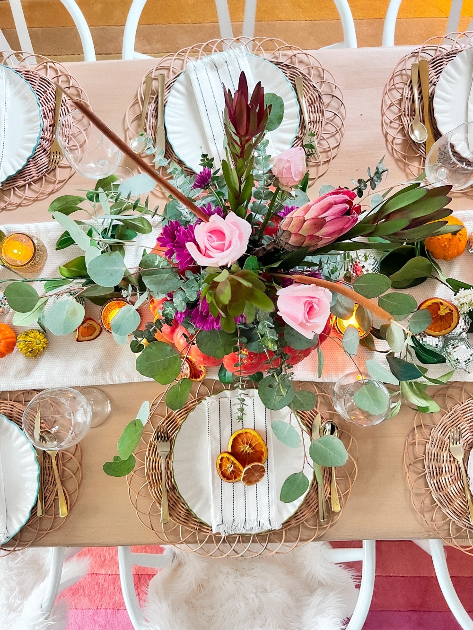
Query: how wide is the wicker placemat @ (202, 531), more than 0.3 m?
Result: yes
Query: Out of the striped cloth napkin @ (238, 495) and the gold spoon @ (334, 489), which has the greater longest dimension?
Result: striped cloth napkin
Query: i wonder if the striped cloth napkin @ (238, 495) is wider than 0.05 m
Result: yes
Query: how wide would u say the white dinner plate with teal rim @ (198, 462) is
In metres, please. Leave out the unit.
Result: 0.27
